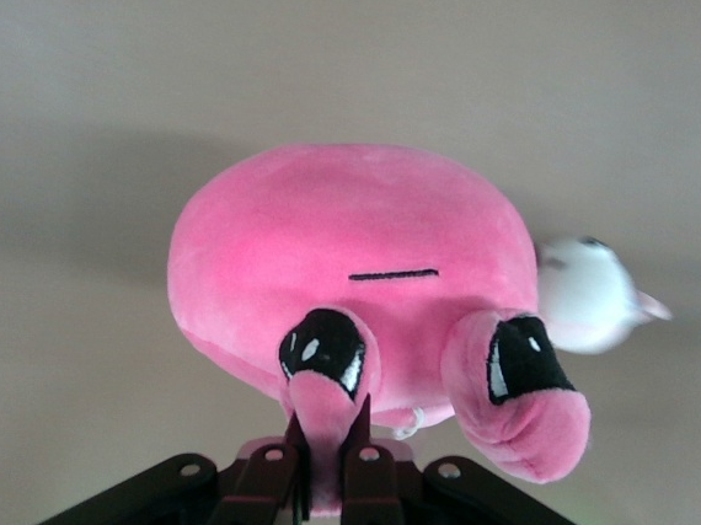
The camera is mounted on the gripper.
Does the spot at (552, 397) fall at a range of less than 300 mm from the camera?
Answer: Yes
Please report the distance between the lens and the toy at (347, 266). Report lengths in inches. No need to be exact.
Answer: Estimated at 7 in.
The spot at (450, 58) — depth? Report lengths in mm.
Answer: Maybe 499 mm.
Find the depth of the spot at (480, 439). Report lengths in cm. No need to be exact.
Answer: Approximately 17 cm.
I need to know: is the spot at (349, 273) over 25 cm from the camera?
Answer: No
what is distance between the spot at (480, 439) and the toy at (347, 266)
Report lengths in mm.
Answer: approx 79 mm
